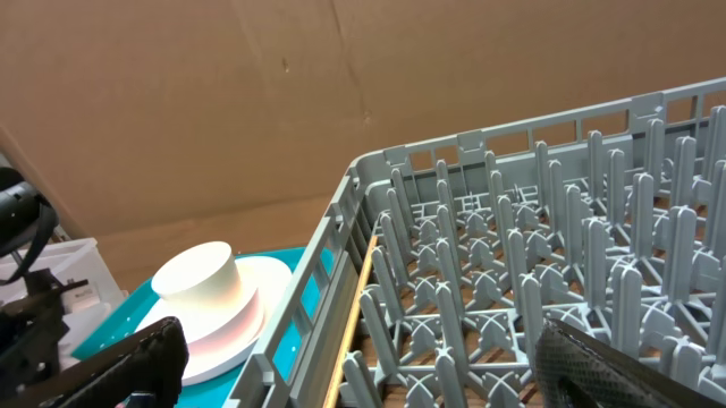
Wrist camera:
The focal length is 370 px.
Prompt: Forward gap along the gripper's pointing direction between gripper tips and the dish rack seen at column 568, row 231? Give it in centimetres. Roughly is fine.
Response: 21 centimetres

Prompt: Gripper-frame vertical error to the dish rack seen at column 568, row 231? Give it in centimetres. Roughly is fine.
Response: down 9 centimetres

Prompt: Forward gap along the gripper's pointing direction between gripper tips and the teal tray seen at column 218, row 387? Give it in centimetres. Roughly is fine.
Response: 16 centimetres

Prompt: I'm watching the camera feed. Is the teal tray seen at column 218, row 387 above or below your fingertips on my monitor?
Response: below

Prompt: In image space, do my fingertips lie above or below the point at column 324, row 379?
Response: above

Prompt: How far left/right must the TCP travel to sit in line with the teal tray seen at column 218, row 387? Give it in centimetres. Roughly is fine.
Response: left 13 centimetres

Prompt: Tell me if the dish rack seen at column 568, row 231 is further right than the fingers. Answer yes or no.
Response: yes

